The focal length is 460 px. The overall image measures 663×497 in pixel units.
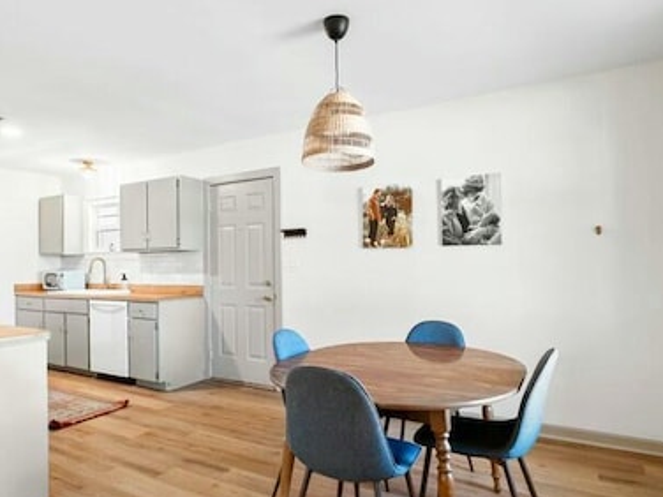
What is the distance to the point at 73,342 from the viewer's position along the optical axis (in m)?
4.69

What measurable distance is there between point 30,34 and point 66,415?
8.90ft

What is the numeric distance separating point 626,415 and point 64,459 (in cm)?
353

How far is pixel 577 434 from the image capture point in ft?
10.6

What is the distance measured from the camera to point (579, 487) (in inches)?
102

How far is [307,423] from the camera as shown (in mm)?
1629

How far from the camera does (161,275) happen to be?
5011 millimetres

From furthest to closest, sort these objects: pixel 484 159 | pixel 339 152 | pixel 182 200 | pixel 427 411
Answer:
pixel 182 200, pixel 484 159, pixel 339 152, pixel 427 411

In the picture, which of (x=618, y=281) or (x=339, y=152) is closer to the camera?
(x=339, y=152)

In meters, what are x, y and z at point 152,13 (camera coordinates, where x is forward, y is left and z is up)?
(2.17, 0.87, 1.13)

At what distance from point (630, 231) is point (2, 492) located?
3.70 m

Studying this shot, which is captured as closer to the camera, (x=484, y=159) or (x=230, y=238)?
(x=484, y=159)

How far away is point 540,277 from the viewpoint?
3.34 metres

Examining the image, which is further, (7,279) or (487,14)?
(7,279)

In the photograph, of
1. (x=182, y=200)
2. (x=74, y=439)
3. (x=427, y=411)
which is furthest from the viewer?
(x=182, y=200)

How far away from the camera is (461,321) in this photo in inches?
140

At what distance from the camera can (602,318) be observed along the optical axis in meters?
3.19

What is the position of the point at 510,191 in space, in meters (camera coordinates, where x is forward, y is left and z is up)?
(3.44, -1.23, 0.40)

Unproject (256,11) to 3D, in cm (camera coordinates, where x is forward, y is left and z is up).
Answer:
(222, 37, 113)

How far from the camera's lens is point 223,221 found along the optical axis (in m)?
4.69

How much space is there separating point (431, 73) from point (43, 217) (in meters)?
4.93

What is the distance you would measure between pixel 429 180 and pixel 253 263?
1833mm

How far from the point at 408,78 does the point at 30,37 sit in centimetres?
224
